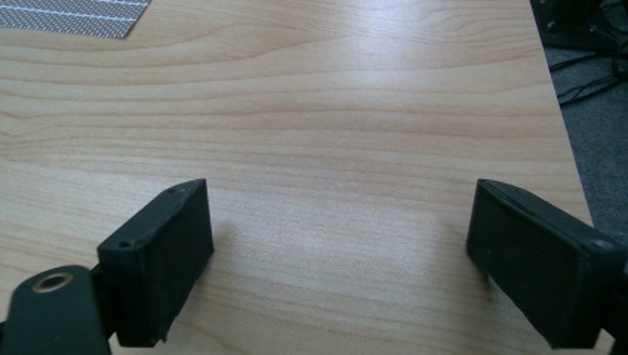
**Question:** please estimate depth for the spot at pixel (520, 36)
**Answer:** 0.148 metres

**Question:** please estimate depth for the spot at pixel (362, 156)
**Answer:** 0.117 metres

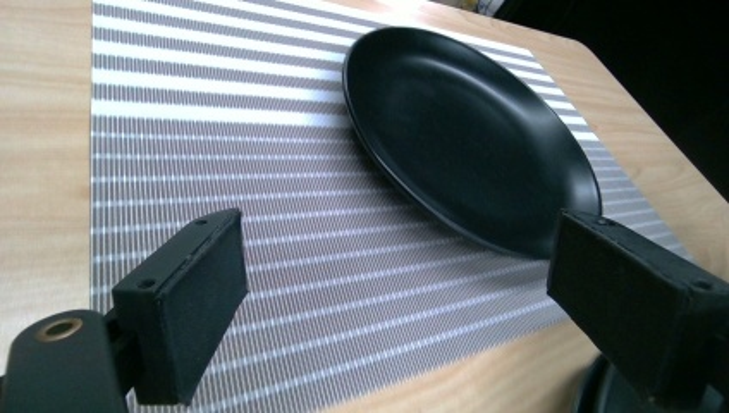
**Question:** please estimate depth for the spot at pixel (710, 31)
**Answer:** 0.968 metres

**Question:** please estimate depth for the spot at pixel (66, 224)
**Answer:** 0.146 metres

